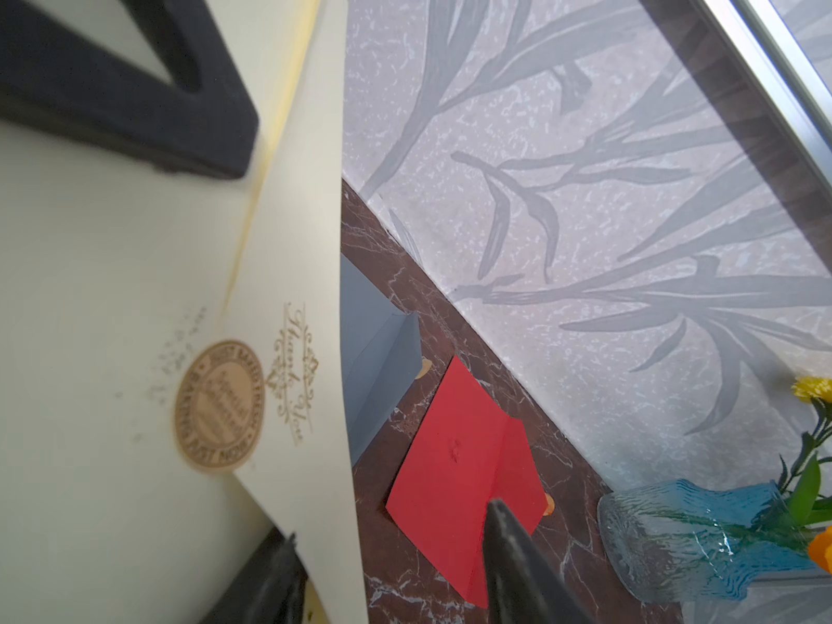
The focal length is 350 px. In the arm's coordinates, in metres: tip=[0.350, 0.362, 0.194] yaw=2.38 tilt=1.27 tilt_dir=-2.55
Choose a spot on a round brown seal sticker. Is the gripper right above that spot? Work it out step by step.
Round brown seal sticker: at (220, 393)
Going straight down, the gripper lands at: (215, 588)
Error right in the image ≈ -0.054 m
Error up in the image ≈ 0.008 m
Image right, in the arm's axes = (cos(yaw), sin(yaw)) = (cos(2.38), sin(2.38)) = (-0.724, 0.690)
Image up, in the arm's axes = (-sin(yaw), cos(yaw)) = (-0.690, -0.724)
Move = error right × image right + error up × image up = -0.054 × (-0.724, 0.690) + 0.008 × (-0.690, -0.724) = (0.034, -0.043) m
Target = tip + move = (0.350, 0.362) + (0.034, -0.043) = (0.384, 0.319) m
Length of the move = √(0.034² + (-0.043)²) = 0.055 m
Lined up (within 0.02 m)? 0.055 ≥ 0.02, so no
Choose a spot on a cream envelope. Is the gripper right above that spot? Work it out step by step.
Cream envelope: at (71, 252)
Going straight down, the gripper lands at: (215, 588)
Error right in the image ≈ -0.080 m
Error up in the image ≈ 0.012 m
Image right, in the arm's axes = (cos(yaw), sin(yaw)) = (cos(2.38), sin(2.38)) = (-0.724, 0.690)
Image up, in the arm's axes = (-sin(yaw), cos(yaw)) = (-0.690, -0.724)
Move = error right × image right + error up × image up = -0.080 × (-0.724, 0.690) + 0.012 × (-0.690, -0.724) = (0.050, -0.064) m
Target = tip + move = (0.350, 0.362) + (0.050, -0.064) = (0.400, 0.298) m
Length of the move = √(0.050² + (-0.064)²) = 0.081 m
Lined up (within 0.02 m)? 0.081 ≥ 0.02, so no
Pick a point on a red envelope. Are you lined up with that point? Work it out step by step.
Red envelope: at (470, 464)
Going straight down, the gripper lands at: (215, 588)
Error right in the image ≈ 0.234 m
Error up in the image ≈ 0.122 m
Image right, in the arm's axes = (cos(yaw), sin(yaw)) = (cos(2.38), sin(2.38)) = (-0.724, 0.690)
Image up, in the arm's axes = (-sin(yaw), cos(yaw)) = (-0.690, -0.724)
Move = error right × image right + error up × image up = 0.234 × (-0.724, 0.690) + 0.122 × (-0.690, -0.724) = (-0.254, 0.073) m
Target = tip + move = (0.350, 0.362) + (-0.254, 0.073) = (0.096, 0.435) m
Length of the move = √((-0.254)² + 0.073²) = 0.264 m
Lined up (within 0.02 m)? 0.264 ≥ 0.02, so no
